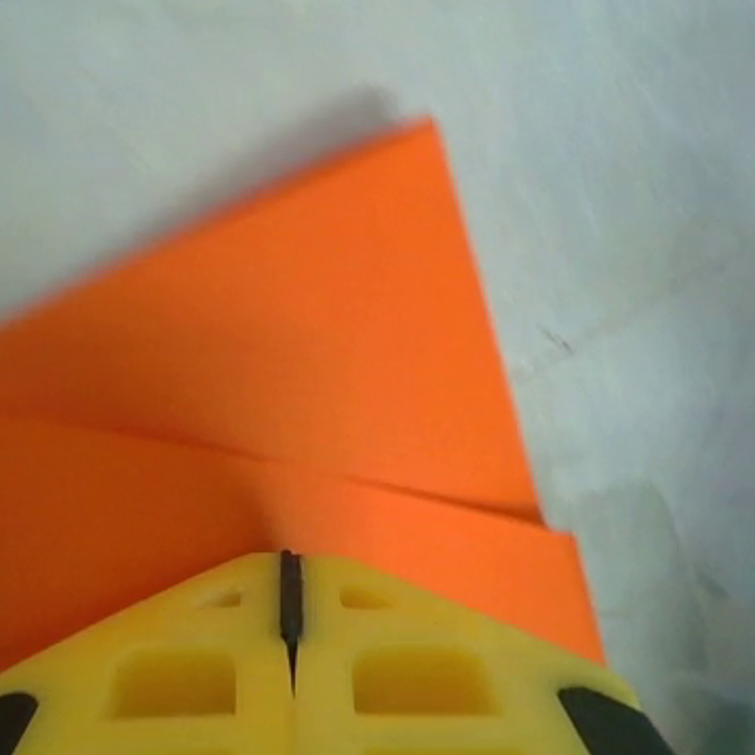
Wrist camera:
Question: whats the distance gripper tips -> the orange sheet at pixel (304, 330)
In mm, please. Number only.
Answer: 31

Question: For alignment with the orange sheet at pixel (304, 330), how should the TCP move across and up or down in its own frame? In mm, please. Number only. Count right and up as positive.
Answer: 1, 26

